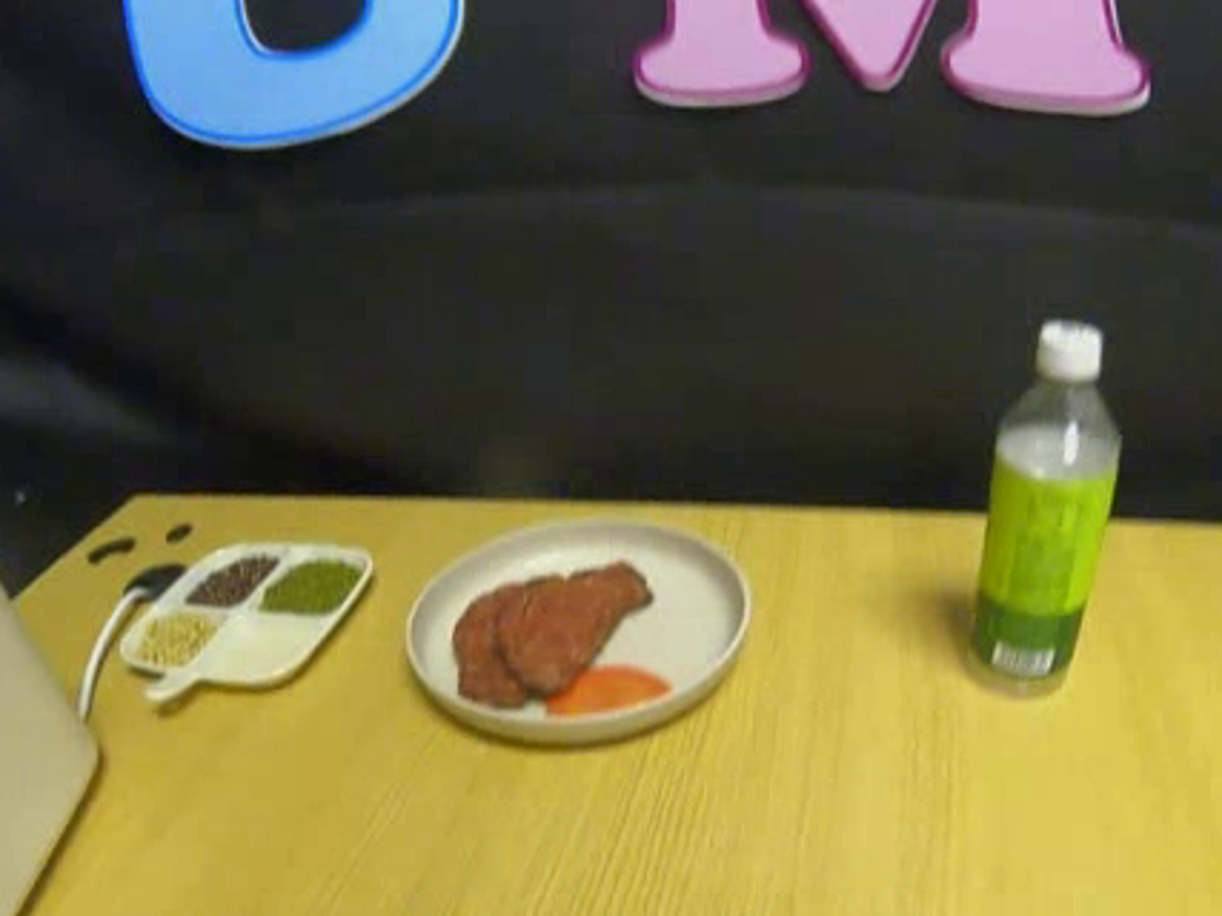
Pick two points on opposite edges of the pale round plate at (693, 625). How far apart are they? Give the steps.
True span ≈ 20.0 cm
Edge pixels: (407, 631), (745, 631)
Span in pixels = 745 - 407 = 338 px
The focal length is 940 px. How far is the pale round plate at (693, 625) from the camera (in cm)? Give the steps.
Depth = focal length × true span / span in pixels = 940 × 20.0 / 338 = 55.6 cm
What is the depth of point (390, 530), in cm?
71.9
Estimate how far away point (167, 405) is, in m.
0.801
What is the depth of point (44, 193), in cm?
67.2
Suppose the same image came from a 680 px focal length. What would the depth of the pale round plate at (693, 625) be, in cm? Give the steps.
Depth = focal length × true span / span in pixels = 680 × 20.0 / 338 = 40.2 cm
